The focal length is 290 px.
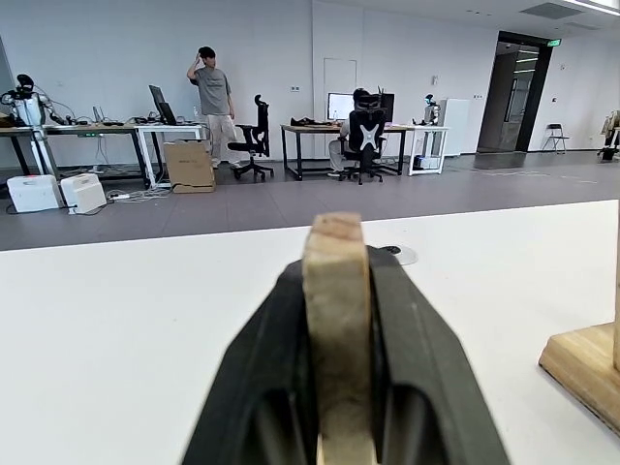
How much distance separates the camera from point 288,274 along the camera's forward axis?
0.074m

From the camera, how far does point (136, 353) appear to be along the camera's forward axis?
22.1 cm

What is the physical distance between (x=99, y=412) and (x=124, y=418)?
1.8 cm

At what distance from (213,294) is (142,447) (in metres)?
0.141

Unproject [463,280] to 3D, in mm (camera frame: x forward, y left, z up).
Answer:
(318, -154, -35)

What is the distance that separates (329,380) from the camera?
0.213ft

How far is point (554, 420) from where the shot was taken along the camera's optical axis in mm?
174

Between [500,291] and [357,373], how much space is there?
29.4 centimetres

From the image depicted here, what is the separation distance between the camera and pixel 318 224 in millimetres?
76

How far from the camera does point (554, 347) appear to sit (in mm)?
204

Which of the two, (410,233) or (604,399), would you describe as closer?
(604,399)

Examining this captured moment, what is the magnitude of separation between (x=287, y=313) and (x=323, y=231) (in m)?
0.022

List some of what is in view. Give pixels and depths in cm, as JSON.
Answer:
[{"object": "crossbar", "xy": [335, 292], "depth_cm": 6.1}]

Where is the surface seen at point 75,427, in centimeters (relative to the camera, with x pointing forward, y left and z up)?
(17.0, 14.4, -10.5)

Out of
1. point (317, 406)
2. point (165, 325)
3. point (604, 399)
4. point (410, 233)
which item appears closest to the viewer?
point (317, 406)

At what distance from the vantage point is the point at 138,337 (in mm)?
234

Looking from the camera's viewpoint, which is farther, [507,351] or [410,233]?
[410,233]

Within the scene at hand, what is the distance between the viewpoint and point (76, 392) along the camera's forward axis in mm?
190
